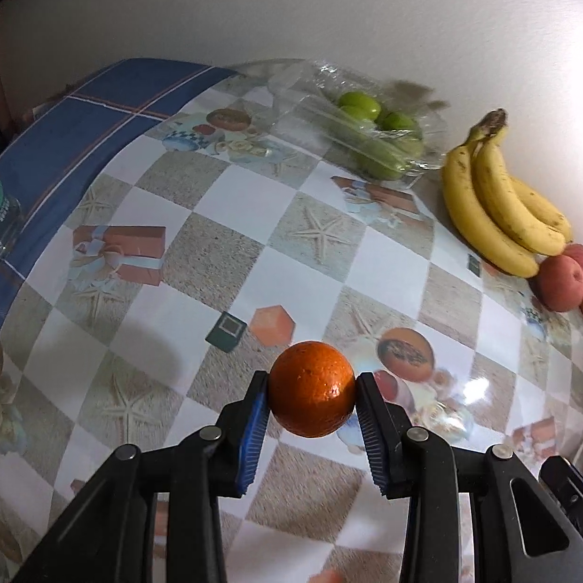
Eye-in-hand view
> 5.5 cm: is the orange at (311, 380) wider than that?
no
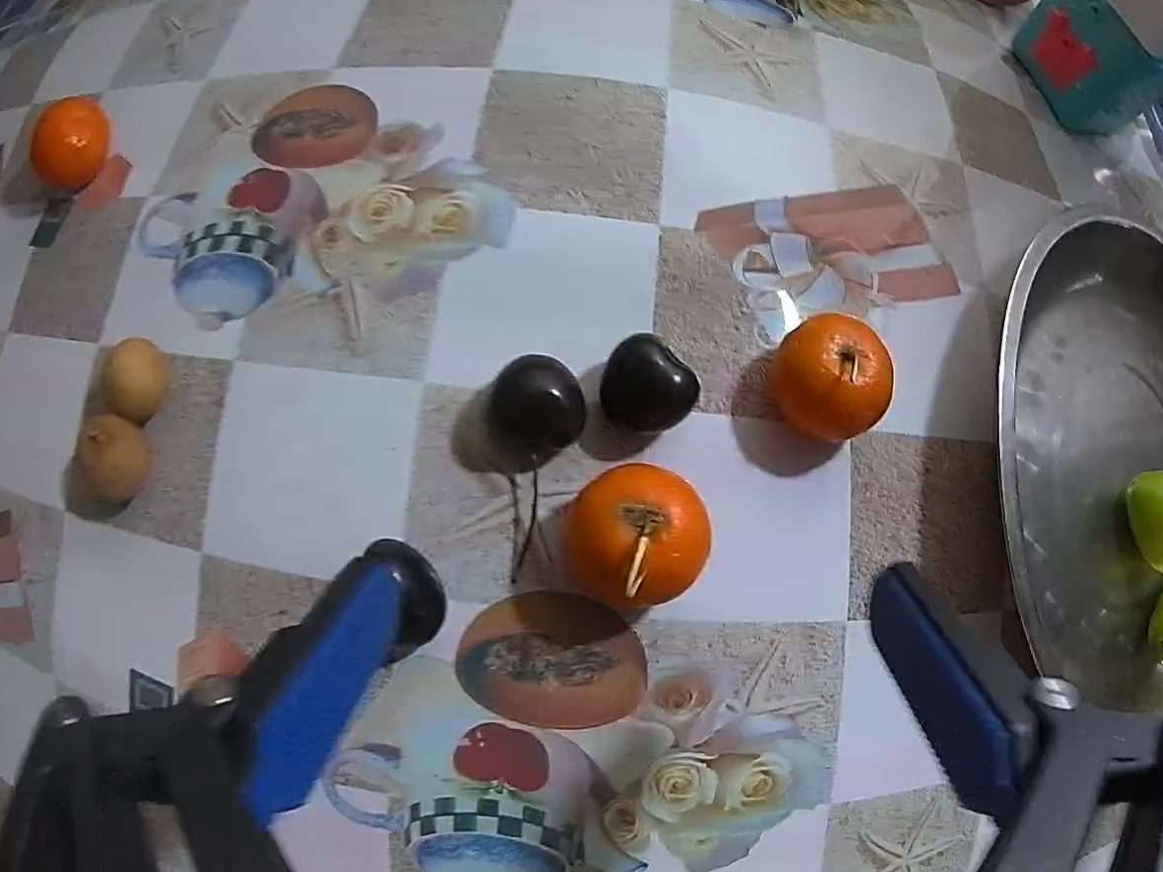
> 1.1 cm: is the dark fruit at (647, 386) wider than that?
yes
